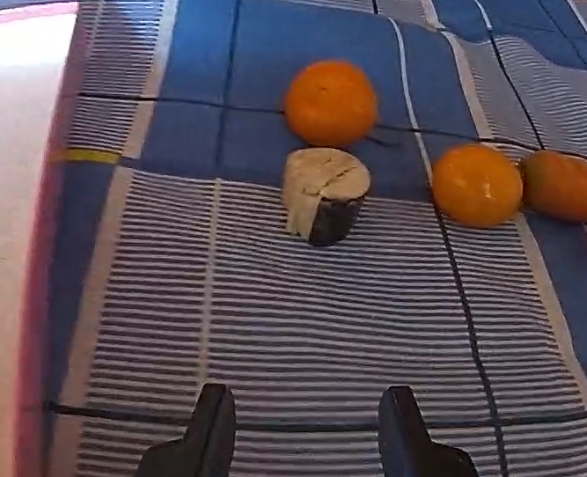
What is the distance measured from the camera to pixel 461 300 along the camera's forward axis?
0.637 feet

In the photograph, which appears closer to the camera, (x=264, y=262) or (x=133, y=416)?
(x=133, y=416)

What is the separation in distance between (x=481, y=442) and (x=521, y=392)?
2.6 centimetres

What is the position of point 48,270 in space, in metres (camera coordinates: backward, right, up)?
(-0.163, -0.080, -0.010)

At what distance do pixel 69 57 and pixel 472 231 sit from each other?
0.19 meters

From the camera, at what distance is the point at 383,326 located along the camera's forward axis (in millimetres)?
181

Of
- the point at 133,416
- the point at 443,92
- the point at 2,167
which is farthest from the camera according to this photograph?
the point at 443,92

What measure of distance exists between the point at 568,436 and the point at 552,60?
28.5cm

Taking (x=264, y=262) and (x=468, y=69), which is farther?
(x=468, y=69)

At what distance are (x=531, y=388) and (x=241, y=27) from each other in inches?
8.96

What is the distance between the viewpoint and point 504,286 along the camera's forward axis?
20.2cm

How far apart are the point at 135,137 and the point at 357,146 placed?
10.0 cm

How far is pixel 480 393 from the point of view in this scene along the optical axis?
0.17m

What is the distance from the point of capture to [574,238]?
0.745ft

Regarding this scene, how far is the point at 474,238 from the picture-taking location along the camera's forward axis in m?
0.22

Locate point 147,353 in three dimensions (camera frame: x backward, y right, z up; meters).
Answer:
(-0.160, -0.045, -0.035)

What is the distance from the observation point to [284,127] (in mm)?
244

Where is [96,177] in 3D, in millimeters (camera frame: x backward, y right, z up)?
(-205, -79, 25)

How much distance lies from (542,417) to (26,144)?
8.94 inches

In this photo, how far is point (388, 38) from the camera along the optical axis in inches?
12.05

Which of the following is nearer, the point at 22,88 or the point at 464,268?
the point at 464,268

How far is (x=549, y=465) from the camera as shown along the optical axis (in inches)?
5.91

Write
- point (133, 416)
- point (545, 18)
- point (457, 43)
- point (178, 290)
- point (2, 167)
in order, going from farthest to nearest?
point (545, 18) > point (457, 43) > point (2, 167) > point (178, 290) > point (133, 416)
